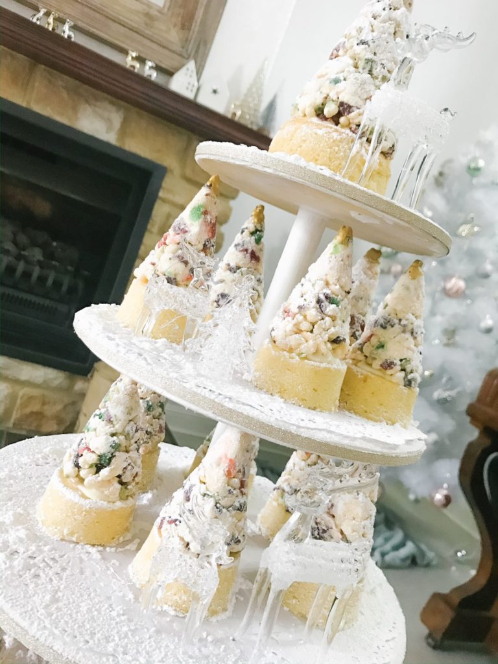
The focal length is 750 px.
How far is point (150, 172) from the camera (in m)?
1.374
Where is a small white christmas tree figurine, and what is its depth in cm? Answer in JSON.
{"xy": [251, 100], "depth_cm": 144.0}
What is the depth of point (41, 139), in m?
1.295
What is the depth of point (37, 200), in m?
1.446
